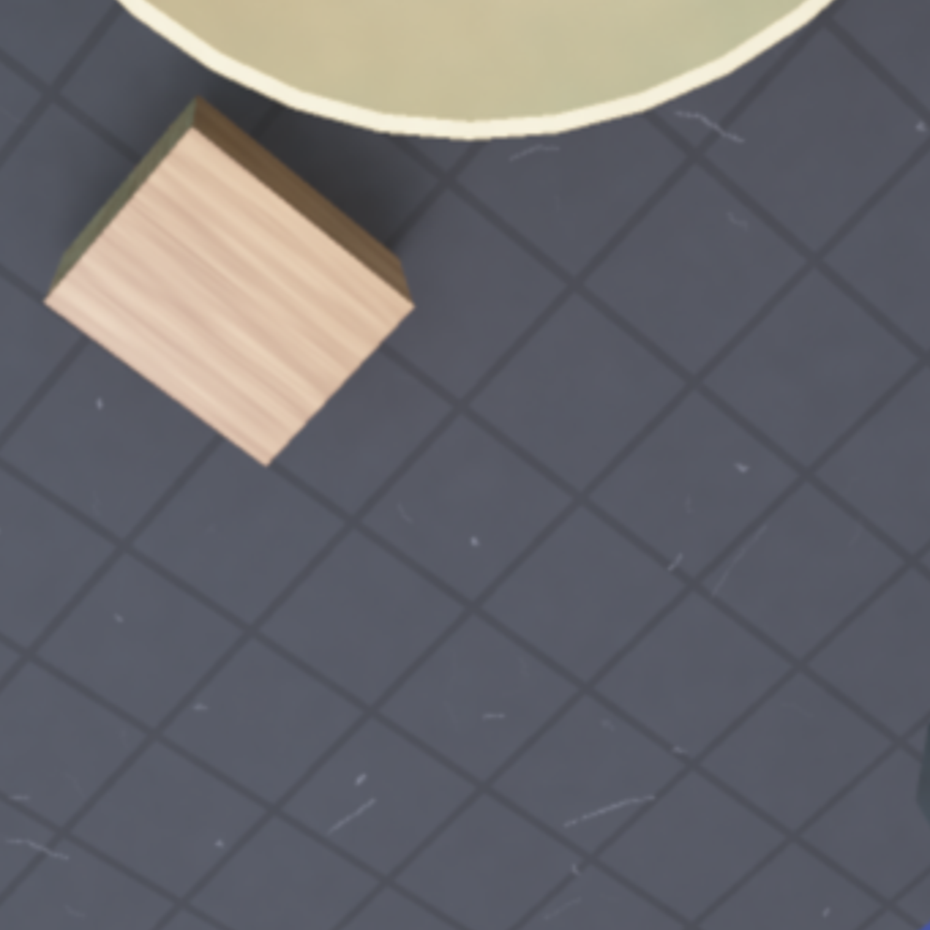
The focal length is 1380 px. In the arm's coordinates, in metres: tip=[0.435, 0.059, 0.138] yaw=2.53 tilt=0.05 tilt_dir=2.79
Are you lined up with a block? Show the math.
Block: pixel (230, 282)
Spot straight below the gripper: (285, 140)
Offset right in the picture ≈ -0.013 m
Offset up in the picture ≈ -0.023 m
Picture right, in the arm's axes = (cos(yaw), sin(yaw)) = (cos(2.53), sin(2.53)) = (-0.819, 0.574)
Picture up, in the arm's axes = (-sin(yaw), cos(yaw)) = (-0.574, -0.819)
Move = offset right × picture right + offset up × picture up = -0.013 × (-0.819, 0.574) + (-0.023) × (-0.574, -0.819) = (0.024, 0.011) m
New position = tip + move = (0.435, 0.059) + (0.024, 0.011) = (0.459, 0.070) m
Distance to move = √(0.024² + 0.011²) = 0.026 m
Lined up (within 0.02 m)? 0.026 ≥ 0.02, so no
